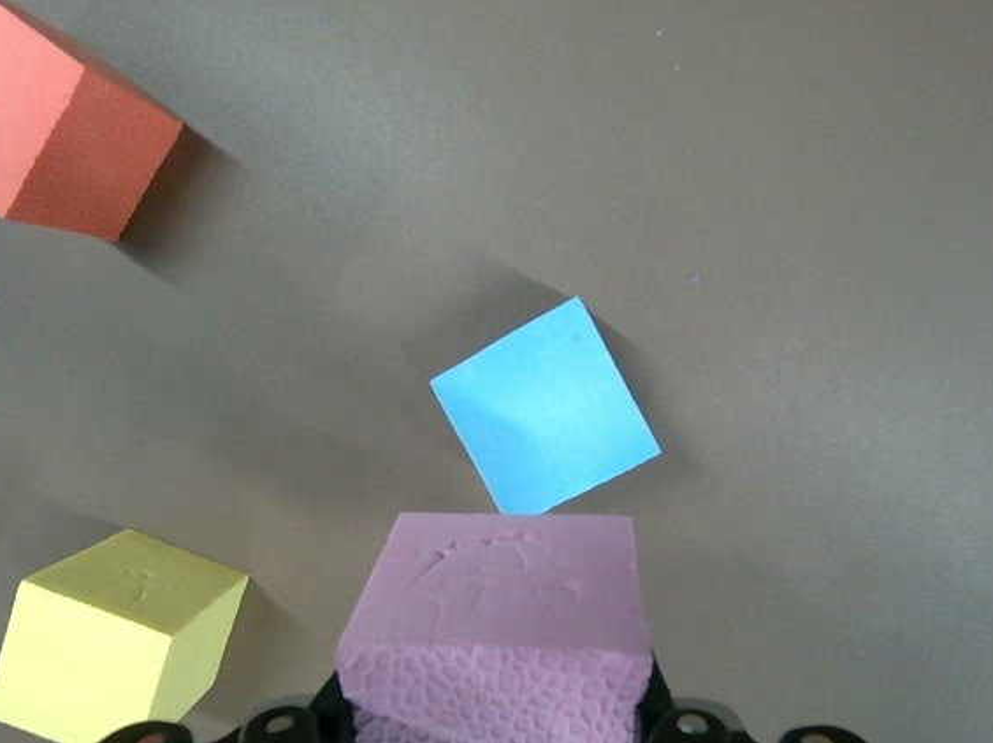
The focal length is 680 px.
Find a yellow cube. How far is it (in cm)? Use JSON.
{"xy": [116, 634], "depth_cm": 25.2}
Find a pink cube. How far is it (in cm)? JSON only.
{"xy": [492, 677], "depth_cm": 12.7}
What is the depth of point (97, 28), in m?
0.277
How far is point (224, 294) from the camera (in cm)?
29.1
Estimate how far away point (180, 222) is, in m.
0.287
